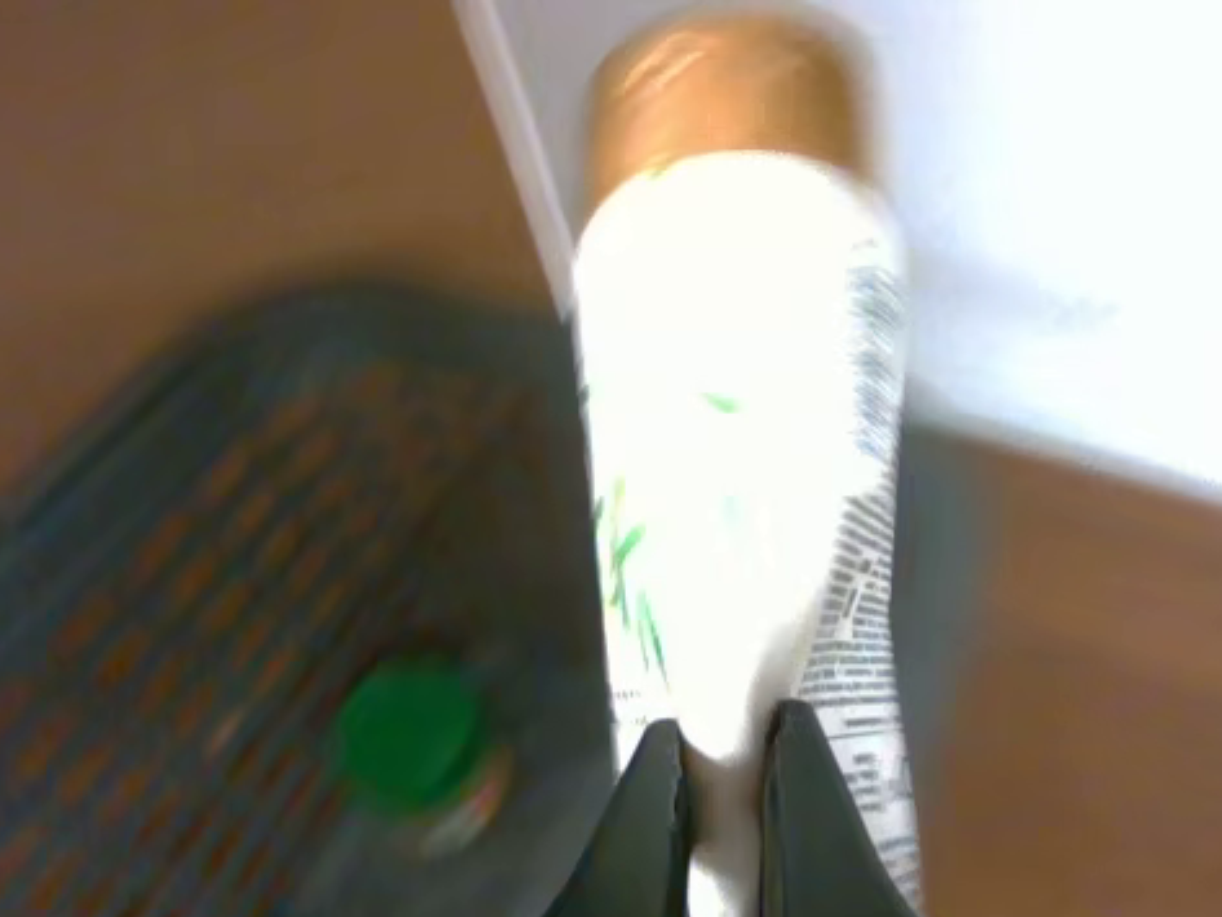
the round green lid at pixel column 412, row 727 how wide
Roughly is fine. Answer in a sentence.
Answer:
The span of the round green lid at pixel column 412, row 727 from edge to edge is 7 cm.
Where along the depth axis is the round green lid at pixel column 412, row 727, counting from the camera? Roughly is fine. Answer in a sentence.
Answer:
From the lens, the round green lid at pixel column 412, row 727 is about 39 cm away.
